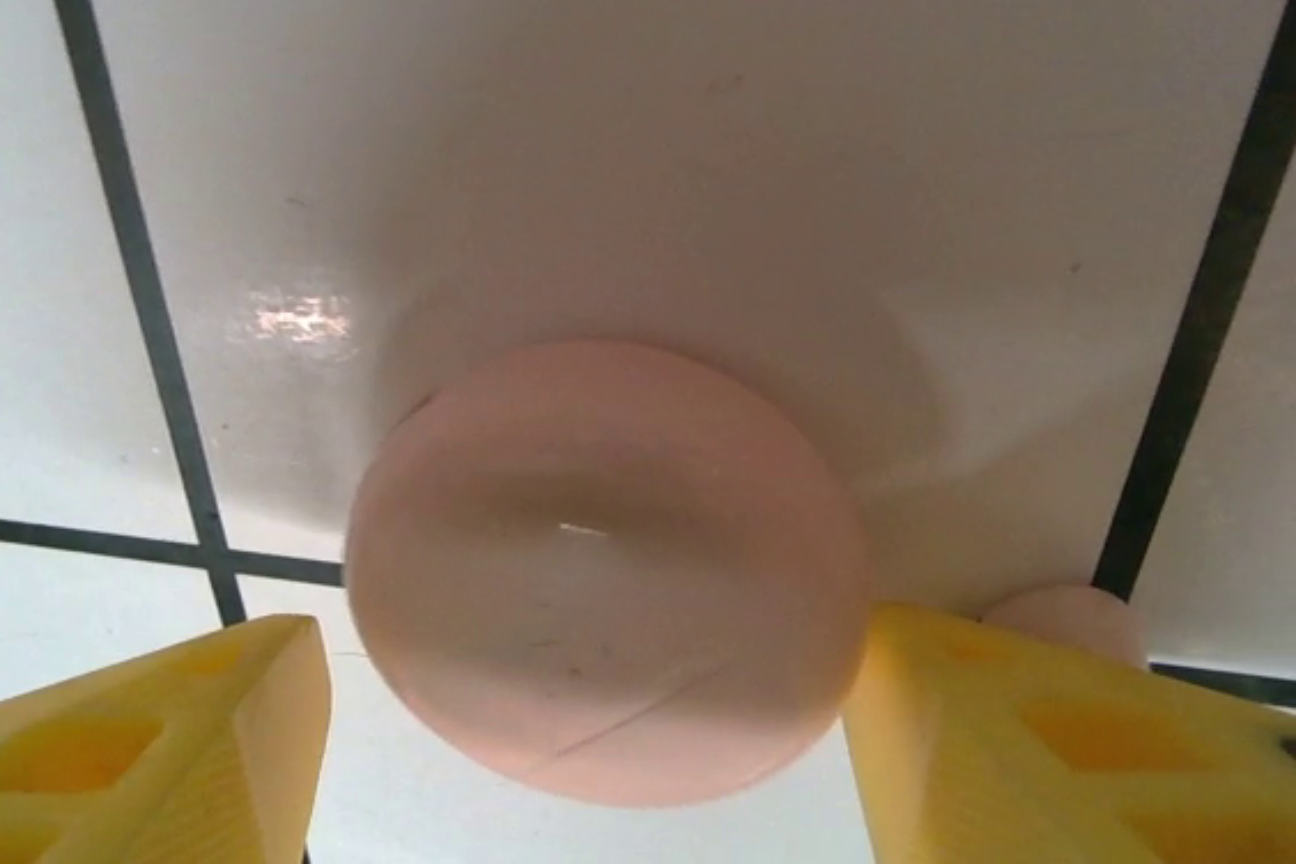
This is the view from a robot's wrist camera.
### What horizontal direction, left or right, takes the small pale pink bump to the disc in this picture?
left

### From what you can see, is the disc narrow enough to fit between fingers opened to 10 cm? (Y/N)
Y

